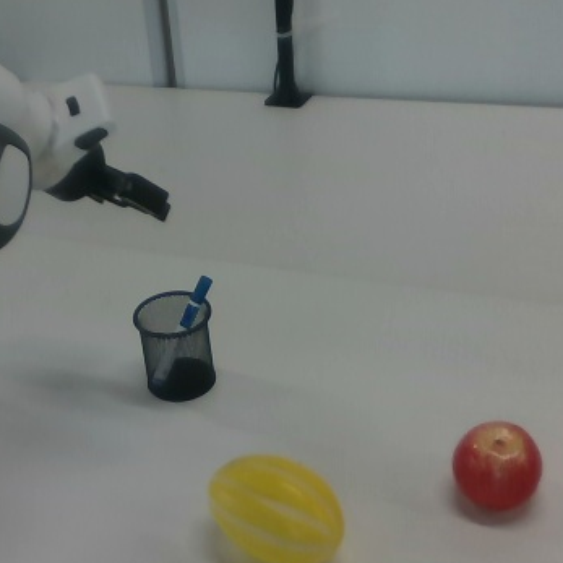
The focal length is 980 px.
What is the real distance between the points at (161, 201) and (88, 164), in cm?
9.6
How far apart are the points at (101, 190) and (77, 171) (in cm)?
6.2
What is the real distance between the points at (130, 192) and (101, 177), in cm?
3.4
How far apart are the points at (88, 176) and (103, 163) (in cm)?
2.4
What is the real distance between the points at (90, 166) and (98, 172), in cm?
1.5
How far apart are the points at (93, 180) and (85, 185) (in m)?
0.010
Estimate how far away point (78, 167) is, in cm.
97.6
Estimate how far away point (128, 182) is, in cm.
100.3
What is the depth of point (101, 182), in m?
1.009
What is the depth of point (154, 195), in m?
1.043
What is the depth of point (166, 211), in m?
1.082
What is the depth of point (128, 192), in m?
1.003
